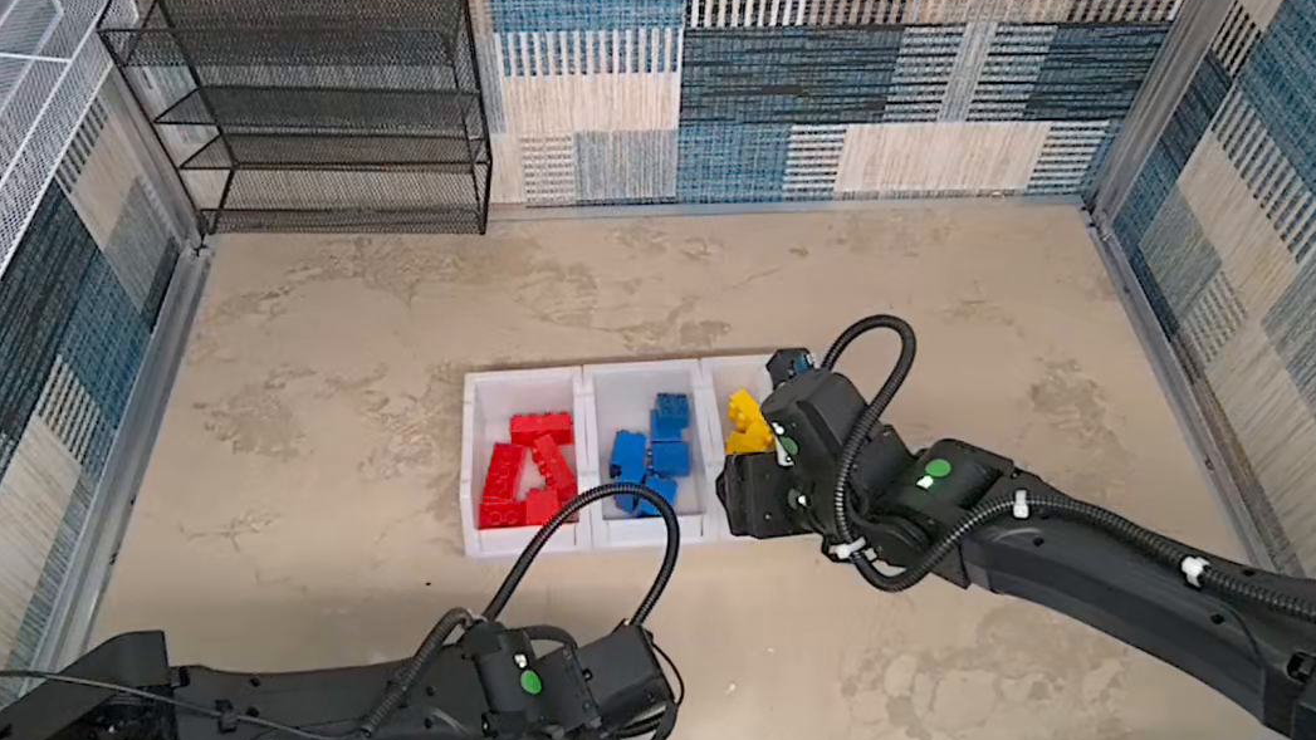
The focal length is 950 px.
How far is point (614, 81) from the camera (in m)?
1.12
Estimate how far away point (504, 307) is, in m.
1.14
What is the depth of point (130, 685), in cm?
44.6
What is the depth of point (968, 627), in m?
0.88
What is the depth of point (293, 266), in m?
1.18
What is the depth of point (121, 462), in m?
1.06
